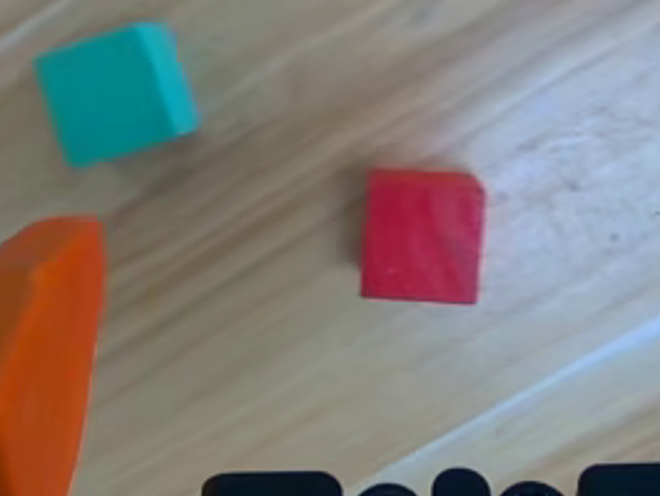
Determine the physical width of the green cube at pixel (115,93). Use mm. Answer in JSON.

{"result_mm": 50}

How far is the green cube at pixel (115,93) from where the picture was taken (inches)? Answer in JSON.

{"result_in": 12.8}

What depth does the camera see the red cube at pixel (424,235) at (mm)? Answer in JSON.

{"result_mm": 330}

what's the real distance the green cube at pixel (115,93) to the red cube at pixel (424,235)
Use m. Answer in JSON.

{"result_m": 0.113}

